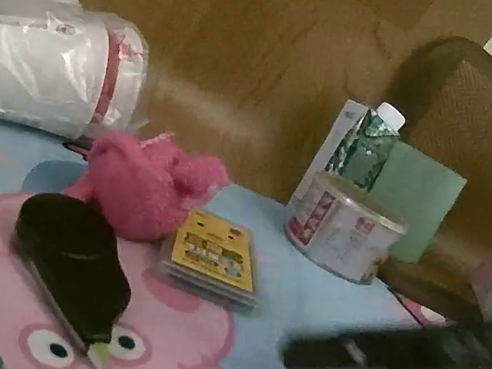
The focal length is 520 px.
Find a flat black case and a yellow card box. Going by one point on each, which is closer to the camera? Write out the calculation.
Flat black case: at (73, 268), depth ≈ 19.0 cm
Yellow card box: at (214, 261), depth ≈ 26.5 cm
Depths: 19.0 < 26.5
Answer: flat black case
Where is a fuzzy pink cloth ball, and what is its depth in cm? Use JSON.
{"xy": [150, 191], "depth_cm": 23.8}
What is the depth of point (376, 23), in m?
0.445
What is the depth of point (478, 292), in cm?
51.8
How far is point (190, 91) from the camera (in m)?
0.425
